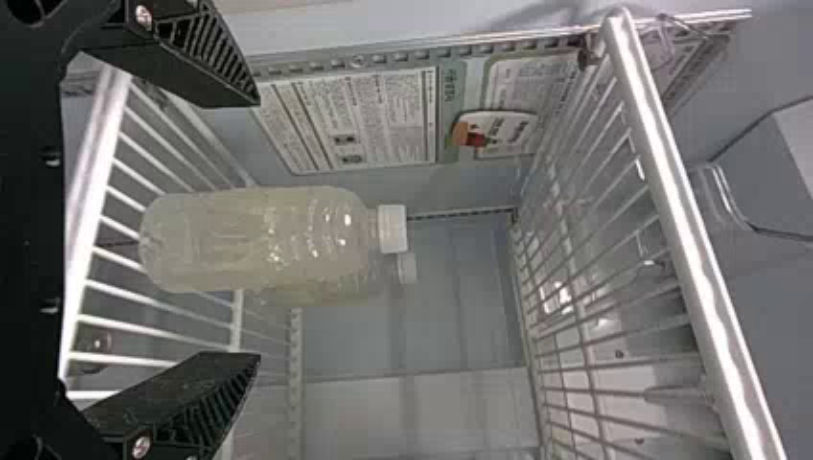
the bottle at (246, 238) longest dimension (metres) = 0.16
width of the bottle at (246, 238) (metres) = 0.06
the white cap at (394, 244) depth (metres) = 0.26
